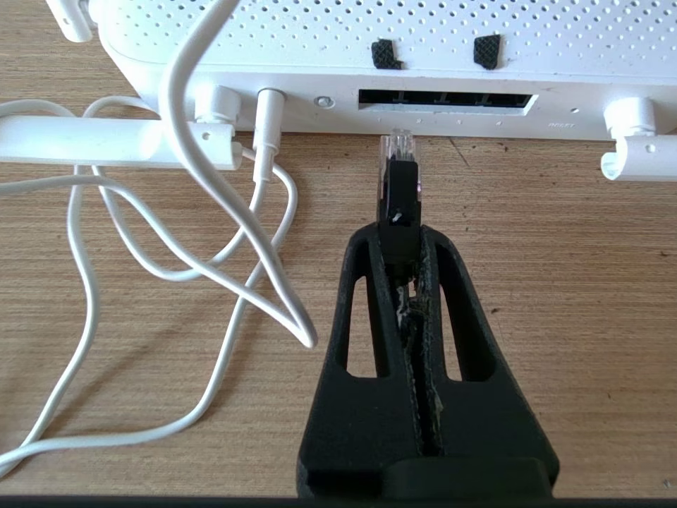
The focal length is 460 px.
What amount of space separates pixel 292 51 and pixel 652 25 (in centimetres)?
10.9

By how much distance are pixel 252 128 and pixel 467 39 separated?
0.257ft

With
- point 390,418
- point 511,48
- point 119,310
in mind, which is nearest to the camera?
point 390,418

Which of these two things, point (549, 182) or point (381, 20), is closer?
point (381, 20)

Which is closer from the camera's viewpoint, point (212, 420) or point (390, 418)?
point (390, 418)

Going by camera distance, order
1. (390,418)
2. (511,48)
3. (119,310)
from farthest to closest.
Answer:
1. (119,310)
2. (511,48)
3. (390,418)

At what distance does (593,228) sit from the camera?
15.5cm

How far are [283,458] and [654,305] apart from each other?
13.0 centimetres

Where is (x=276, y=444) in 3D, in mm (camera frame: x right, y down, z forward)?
(-19, 59, 140)

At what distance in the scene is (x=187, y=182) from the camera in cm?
16.8

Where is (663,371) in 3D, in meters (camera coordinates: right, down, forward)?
(0.104, 0.038, 0.140)

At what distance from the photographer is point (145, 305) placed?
6.09 inches

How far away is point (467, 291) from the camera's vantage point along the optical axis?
10.0cm

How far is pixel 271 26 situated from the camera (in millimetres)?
139

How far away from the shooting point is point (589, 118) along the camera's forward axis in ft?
0.488

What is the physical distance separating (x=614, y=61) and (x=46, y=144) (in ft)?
0.571

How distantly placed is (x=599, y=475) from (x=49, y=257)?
0.630 ft

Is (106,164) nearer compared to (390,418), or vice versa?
(390,418)

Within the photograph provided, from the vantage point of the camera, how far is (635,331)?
144mm

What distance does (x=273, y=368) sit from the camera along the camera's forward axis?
14.7 centimetres

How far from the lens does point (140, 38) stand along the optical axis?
140 mm

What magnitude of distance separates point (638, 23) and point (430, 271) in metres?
0.105

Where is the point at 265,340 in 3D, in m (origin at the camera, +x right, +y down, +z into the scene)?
(-0.024, 0.028, 0.150)
